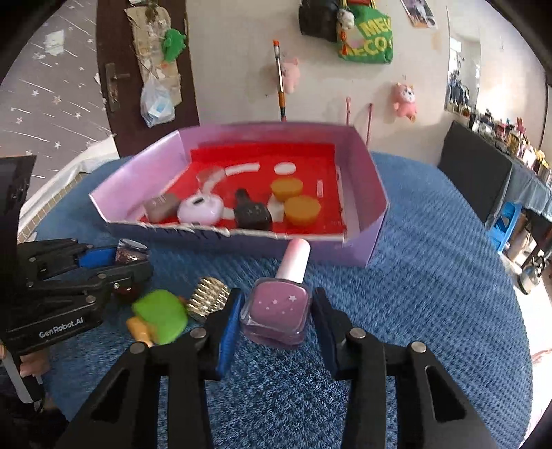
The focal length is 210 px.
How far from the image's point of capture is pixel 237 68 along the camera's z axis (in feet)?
3.38

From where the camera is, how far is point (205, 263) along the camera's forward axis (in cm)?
19.1

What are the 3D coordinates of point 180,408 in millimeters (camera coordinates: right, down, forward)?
(-26, 47, 40)

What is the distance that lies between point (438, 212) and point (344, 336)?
0.26m

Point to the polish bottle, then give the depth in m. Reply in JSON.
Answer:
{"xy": [278, 311], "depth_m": 0.105}

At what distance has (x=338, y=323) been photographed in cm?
8.3

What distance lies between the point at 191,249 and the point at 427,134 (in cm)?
157.0

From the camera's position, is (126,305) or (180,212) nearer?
(126,305)

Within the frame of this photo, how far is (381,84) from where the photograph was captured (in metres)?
0.92

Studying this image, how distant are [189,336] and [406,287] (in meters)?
0.17

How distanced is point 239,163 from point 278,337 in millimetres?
300

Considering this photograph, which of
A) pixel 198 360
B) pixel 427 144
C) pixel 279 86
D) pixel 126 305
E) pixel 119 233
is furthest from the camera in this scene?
pixel 427 144

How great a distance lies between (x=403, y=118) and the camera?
40.29 inches

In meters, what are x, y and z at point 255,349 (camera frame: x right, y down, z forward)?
(-0.015, 0.076, 0.133)

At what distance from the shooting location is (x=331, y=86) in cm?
102.0

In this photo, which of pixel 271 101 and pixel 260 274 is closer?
pixel 260 274

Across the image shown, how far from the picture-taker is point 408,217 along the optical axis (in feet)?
0.73

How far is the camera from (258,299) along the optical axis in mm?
111
